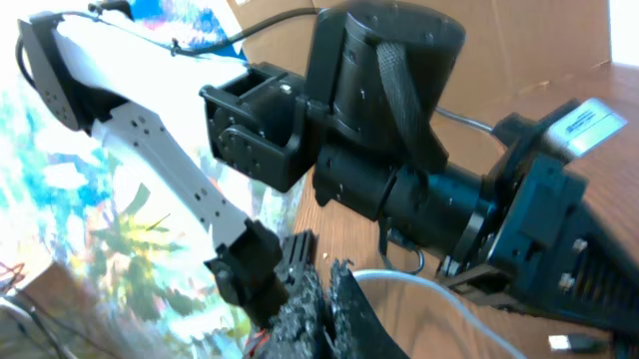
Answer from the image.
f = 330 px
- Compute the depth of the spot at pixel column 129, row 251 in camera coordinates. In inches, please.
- approximately 47.8 in
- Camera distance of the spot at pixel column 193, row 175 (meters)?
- approximately 0.368 m
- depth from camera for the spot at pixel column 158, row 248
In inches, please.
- approximately 46.7 in
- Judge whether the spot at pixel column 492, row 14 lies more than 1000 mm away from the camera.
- no
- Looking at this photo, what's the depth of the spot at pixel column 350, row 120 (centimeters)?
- approximately 16.5 cm
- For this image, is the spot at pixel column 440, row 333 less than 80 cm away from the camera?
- yes
